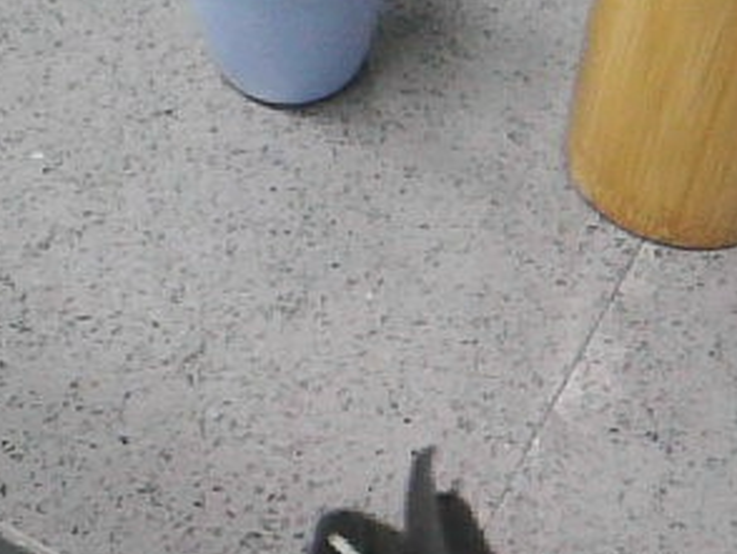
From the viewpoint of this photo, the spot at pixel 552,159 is forty-two centimetres away.
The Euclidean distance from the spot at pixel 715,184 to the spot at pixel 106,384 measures nineteen centimetres.
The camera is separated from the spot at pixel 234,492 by thirty-five centimetres.
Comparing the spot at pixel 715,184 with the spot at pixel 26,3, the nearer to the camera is the spot at pixel 715,184.
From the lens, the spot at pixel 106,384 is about thirty-seven centimetres away.
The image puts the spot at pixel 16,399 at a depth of thirty-six centimetres.
